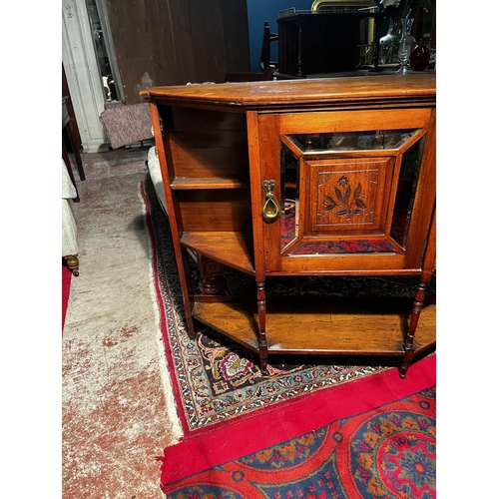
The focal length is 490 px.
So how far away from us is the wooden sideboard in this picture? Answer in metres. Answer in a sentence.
I'd say 1.58 m.
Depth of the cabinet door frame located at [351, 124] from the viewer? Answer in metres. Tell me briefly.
About 1.45 m from the camera.
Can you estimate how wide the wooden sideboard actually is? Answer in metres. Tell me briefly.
The wooden sideboard: about 1.16 m.
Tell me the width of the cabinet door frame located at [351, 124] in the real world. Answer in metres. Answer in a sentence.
It's about 0.51 m across.
